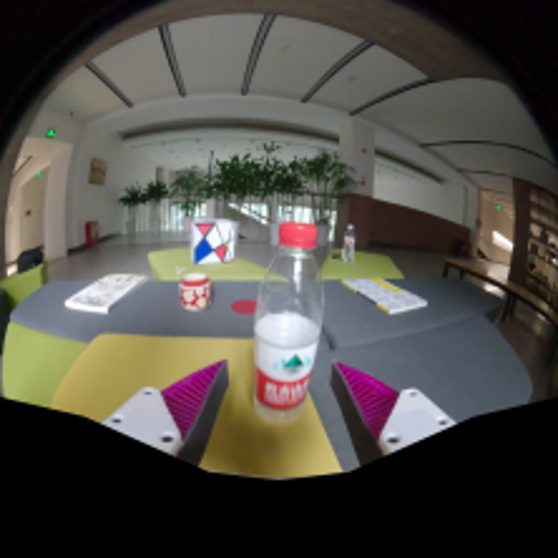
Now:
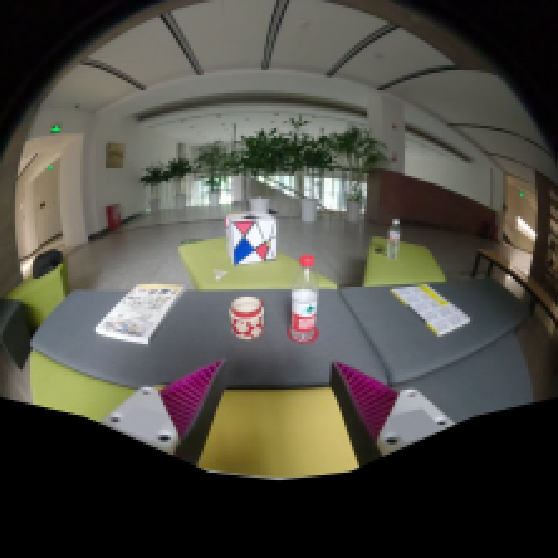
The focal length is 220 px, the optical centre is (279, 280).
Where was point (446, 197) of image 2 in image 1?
[415, 218]
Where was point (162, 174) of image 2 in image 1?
[139, 196]
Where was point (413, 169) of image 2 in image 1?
[383, 193]
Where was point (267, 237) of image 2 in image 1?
[226, 239]
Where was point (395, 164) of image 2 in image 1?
[364, 187]
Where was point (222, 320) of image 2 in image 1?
[174, 297]
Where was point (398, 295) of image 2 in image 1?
[347, 284]
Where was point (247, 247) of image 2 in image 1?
[207, 248]
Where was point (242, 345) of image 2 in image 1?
[189, 315]
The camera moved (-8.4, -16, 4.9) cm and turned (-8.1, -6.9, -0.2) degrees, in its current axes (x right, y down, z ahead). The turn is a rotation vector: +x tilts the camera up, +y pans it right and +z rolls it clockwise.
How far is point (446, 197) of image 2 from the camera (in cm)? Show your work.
Match in image 1: (415, 218)
Lens distortion: too large to triangulate
Depth ≈ 424.2 cm
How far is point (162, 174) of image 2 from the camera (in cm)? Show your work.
Match in image 1: (139, 196)
Lens distortion: too large to triangulate
Depth ≈ 503.6 cm
